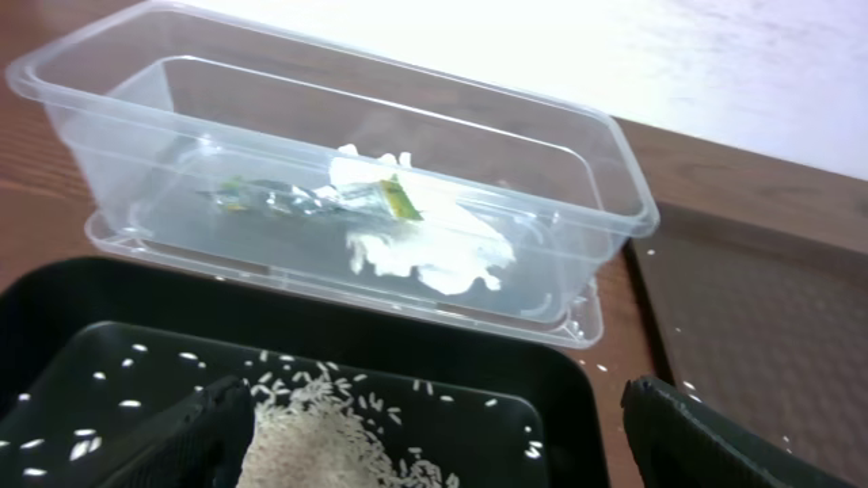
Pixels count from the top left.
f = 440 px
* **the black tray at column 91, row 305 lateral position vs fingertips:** left: 175 mm
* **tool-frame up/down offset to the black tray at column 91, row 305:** down: 52 mm
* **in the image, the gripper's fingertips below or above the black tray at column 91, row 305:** below
